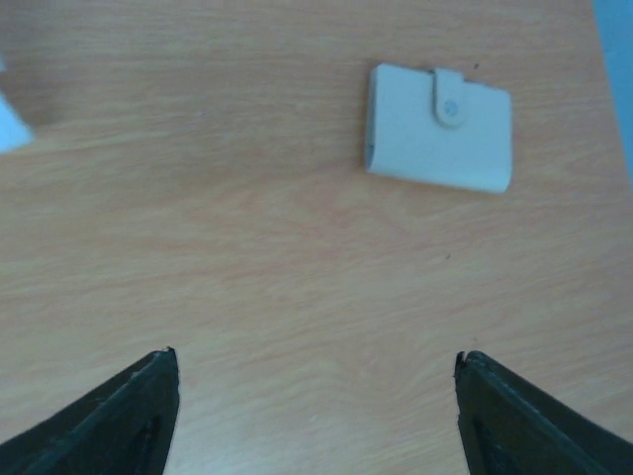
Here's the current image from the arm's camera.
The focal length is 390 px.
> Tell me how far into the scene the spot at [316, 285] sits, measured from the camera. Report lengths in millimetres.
about 250 mm
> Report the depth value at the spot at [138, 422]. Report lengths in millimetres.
about 79 mm
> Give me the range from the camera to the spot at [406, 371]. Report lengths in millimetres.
about 258 mm
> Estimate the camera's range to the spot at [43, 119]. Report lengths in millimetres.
about 222 mm
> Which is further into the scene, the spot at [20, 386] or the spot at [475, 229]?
the spot at [475, 229]
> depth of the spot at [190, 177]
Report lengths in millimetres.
about 238 mm
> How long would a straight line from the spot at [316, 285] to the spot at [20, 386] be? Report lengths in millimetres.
about 172 mm
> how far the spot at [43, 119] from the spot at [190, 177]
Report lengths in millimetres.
about 88 mm
